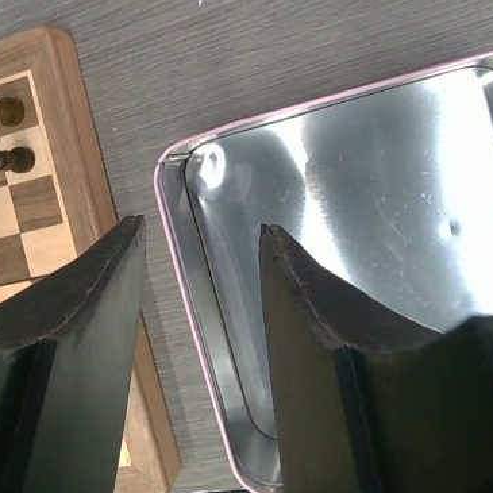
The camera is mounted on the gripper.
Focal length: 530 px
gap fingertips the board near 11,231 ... 0.207 meters
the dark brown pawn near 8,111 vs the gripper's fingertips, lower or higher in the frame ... higher
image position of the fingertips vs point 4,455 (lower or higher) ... higher
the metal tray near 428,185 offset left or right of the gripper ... right by 0.118 meters
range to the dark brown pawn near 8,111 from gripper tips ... 0.198 meters
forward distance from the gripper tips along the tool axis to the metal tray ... 0.092 meters
